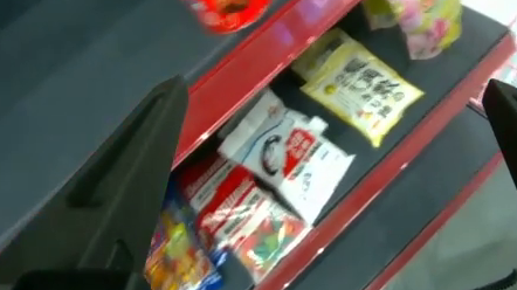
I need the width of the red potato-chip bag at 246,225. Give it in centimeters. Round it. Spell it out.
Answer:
Fourteen centimetres.
